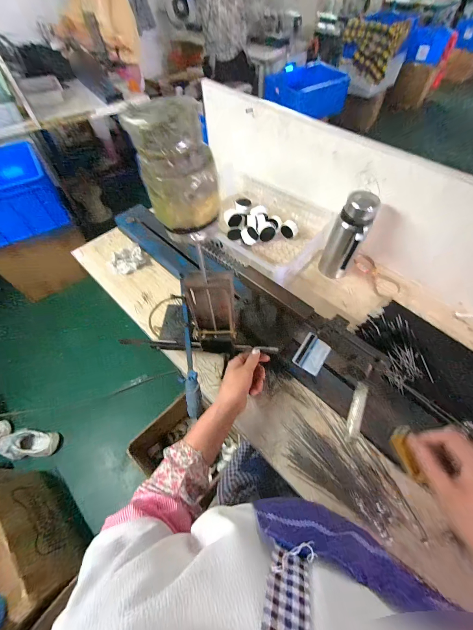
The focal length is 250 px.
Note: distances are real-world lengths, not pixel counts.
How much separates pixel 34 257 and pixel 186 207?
1547 mm

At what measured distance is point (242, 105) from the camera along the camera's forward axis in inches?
26.78

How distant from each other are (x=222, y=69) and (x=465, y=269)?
233.4 centimetres

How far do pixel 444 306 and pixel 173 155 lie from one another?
72.7 cm

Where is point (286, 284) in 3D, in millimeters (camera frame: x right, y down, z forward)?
(138, -85, 687)

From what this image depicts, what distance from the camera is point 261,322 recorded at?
575 mm

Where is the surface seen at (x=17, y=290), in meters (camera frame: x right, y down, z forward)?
(-1.177, -0.130, 1.337)

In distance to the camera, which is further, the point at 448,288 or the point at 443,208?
the point at 448,288

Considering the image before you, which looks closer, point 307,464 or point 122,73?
point 307,464

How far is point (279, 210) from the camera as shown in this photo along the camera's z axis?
2.594 ft

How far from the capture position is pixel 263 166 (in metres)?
0.75

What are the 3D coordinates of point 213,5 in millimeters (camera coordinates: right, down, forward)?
(-157, -2082, 1669)

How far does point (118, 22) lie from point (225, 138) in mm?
1607

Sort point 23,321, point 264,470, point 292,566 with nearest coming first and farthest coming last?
1. point 292,566
2. point 264,470
3. point 23,321

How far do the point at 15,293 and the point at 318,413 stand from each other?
162.3 centimetres

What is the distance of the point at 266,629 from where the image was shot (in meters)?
0.14

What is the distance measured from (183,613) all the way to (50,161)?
174.6 cm

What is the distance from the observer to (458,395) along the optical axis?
19.97 inches

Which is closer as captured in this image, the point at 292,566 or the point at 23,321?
the point at 292,566

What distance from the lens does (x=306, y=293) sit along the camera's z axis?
2.227ft

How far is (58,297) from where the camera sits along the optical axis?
146.5 centimetres

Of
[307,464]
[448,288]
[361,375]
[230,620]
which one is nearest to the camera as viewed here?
[230,620]

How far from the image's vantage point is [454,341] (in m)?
0.58
